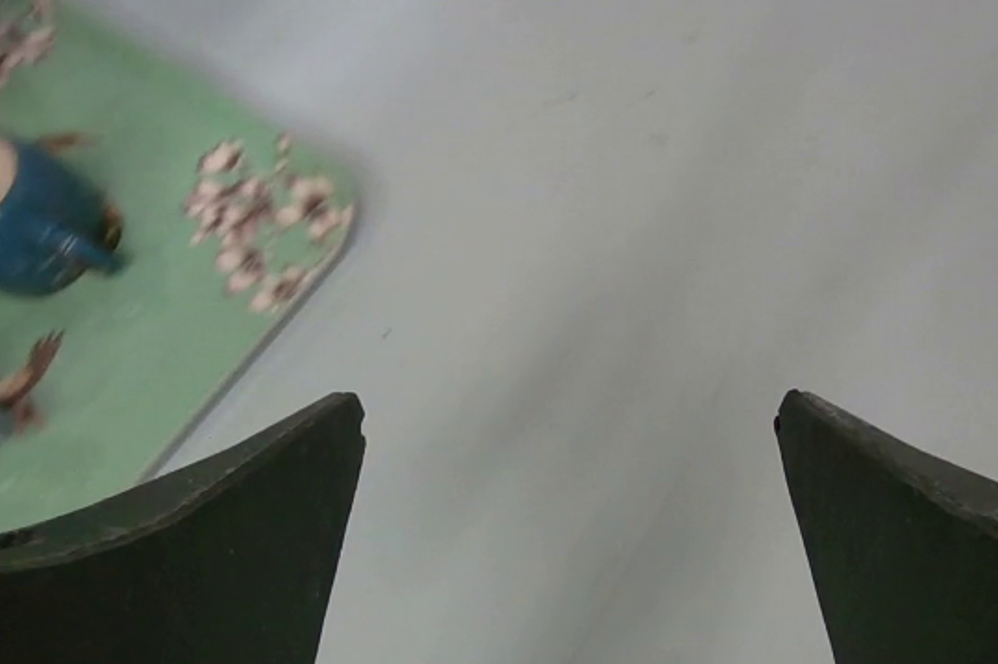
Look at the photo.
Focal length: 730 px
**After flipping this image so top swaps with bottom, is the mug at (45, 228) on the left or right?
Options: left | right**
left

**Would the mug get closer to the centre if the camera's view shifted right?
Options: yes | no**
no

